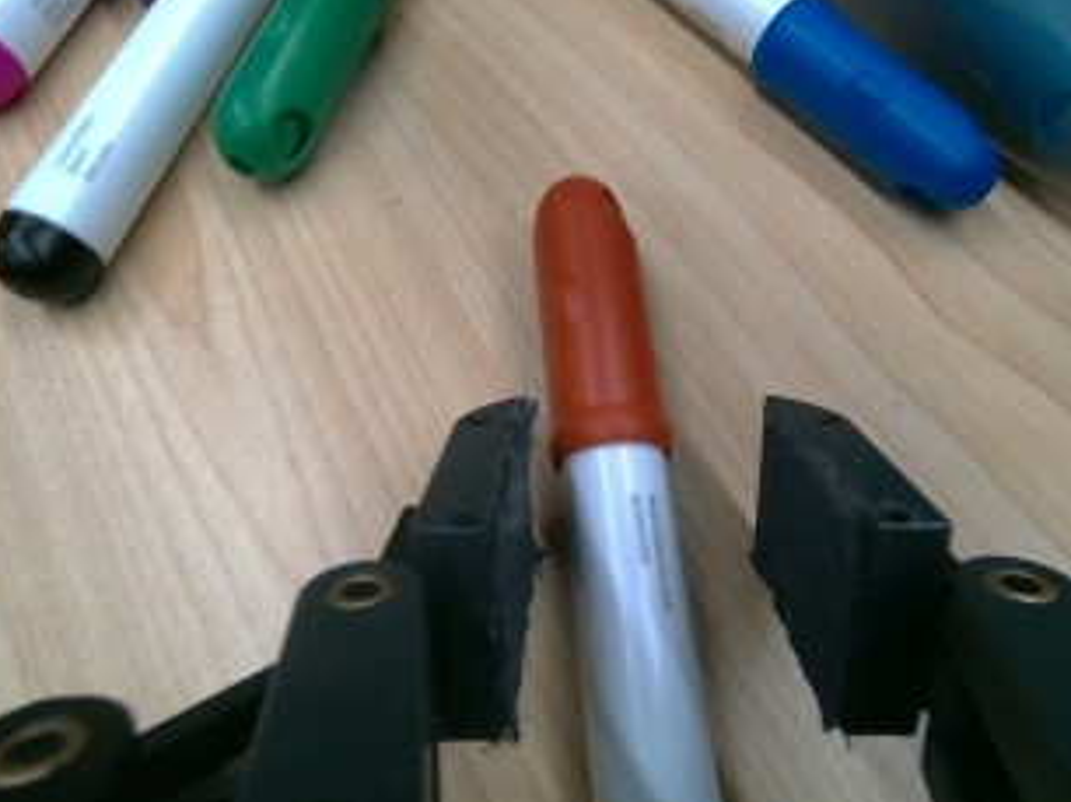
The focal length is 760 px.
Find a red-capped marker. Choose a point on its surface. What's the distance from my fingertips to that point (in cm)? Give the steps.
Where the fingertips would meet: pixel (643, 451), depth ≈ 11.2 cm
Red-capped marker: pixel (596, 316), depth ≈ 9.6 cm
Ahead = object depth - fingertip depth = 9.6 - 11.2 = -1.6 cm
Right of the fingertips ≈ -0.7 cm
Down from the fingertips ≈ -1.8 cm
Distance = sqrt(ahead^2 + right^2 + down^2) = sqrt((-1.6)^2 + (-0.7)^2 + (-1.8)^2) = 2.5 cm
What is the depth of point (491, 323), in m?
0.125
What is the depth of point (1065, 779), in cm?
4.6
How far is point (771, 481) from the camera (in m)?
0.086
